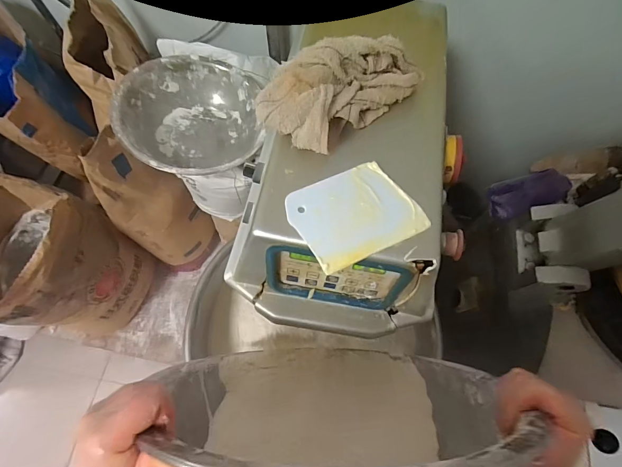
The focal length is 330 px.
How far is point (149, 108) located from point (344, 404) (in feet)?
2.10

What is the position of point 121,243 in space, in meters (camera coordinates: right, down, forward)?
(-0.541, 0.028, 0.951)

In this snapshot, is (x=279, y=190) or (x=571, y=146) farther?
(x=571, y=146)

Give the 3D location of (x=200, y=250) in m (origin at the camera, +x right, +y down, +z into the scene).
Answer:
(-0.394, 0.059, 1.185)

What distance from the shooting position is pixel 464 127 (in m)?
1.09

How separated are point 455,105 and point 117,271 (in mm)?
1146

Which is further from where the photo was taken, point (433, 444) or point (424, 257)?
point (433, 444)

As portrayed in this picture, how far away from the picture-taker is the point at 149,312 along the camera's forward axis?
47.84 inches

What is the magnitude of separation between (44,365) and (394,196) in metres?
1.54

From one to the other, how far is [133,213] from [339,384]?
2.128 ft

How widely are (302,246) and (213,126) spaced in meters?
0.45

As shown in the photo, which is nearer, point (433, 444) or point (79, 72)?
point (433, 444)

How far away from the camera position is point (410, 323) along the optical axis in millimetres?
443

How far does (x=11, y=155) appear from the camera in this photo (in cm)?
121.6

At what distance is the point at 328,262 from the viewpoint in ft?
1.13

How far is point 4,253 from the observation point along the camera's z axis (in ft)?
2.89

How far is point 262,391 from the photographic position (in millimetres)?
508

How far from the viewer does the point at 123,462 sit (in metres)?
0.23

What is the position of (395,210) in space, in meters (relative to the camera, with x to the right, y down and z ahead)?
(0.093, -0.025, 0.365)

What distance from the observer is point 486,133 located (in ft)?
3.42

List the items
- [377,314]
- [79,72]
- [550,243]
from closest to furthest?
[377,314] → [550,243] → [79,72]

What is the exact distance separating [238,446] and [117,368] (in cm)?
106.7

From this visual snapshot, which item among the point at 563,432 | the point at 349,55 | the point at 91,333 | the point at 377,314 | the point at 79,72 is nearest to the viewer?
the point at 563,432
